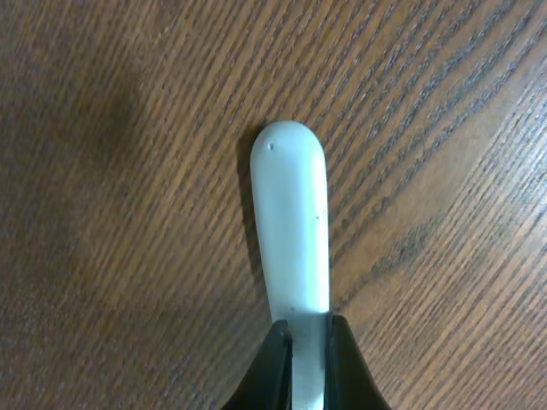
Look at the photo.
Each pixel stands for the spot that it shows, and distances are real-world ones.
How far is point (445, 196) to point (345, 228)? A rough figure will do.
Answer: 3cm
What distance separates point (414, 194) from the camera? A rough figure will do.
Answer: 10cm
What's the camera depth reading for point (397, 228)? A rough figure will do.
Answer: 10cm
